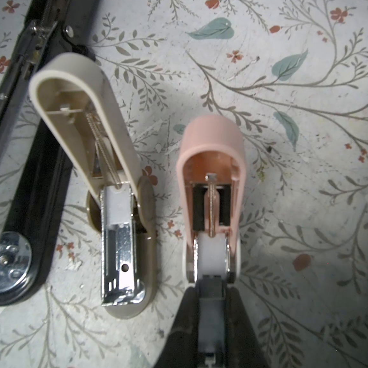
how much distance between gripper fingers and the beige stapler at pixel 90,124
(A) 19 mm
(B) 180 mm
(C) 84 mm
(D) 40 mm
(C) 84 mm
